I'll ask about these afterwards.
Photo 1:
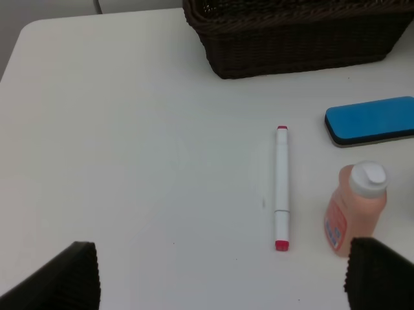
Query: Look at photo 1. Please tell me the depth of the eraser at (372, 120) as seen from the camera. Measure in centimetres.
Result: around 45.6cm
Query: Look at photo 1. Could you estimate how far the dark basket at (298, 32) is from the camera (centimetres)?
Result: around 46.2cm
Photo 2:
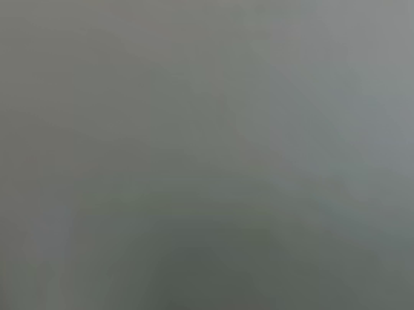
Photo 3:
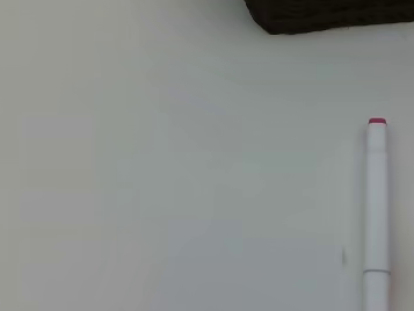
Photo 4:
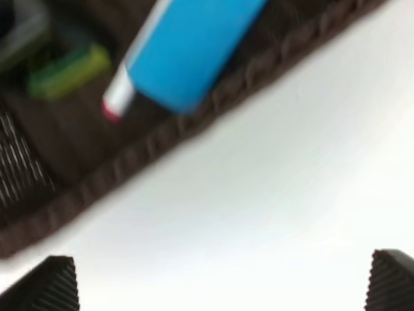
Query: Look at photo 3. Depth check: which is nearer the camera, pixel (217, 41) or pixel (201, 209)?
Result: pixel (201, 209)
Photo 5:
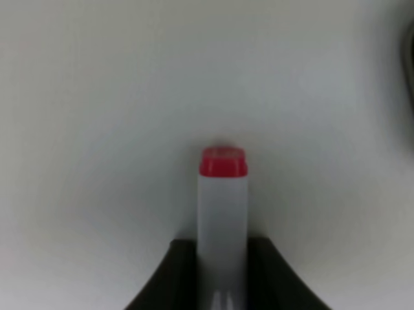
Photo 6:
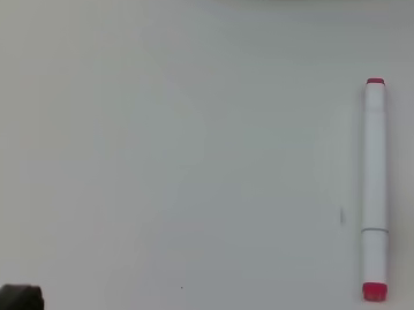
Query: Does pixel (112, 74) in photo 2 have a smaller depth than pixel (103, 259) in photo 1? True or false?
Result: true
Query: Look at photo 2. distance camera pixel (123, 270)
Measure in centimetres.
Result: around 10.5cm
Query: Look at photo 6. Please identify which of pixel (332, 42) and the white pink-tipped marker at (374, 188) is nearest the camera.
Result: the white pink-tipped marker at (374, 188)
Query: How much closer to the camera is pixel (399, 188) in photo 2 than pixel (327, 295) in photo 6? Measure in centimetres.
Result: 28.0cm
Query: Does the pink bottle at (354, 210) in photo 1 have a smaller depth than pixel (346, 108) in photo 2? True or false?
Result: false
